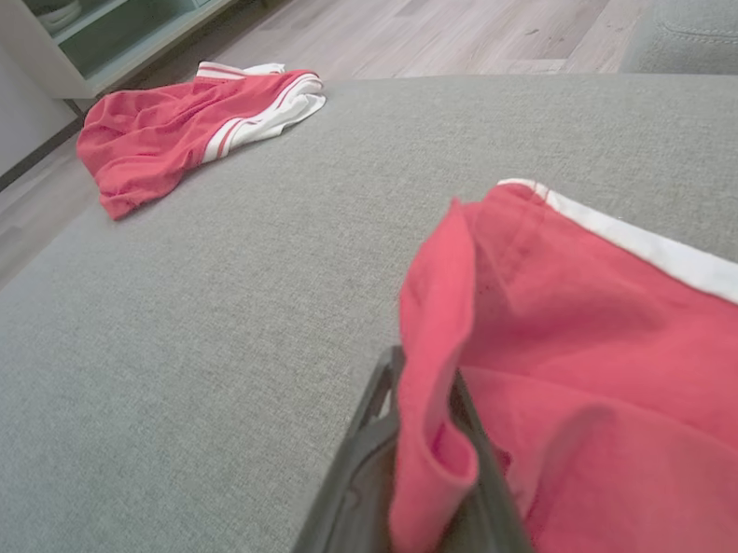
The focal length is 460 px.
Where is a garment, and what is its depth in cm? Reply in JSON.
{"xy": [159, 130], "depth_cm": 41.3}
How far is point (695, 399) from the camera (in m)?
0.139
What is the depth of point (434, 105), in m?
0.351
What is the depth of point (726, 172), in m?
0.214
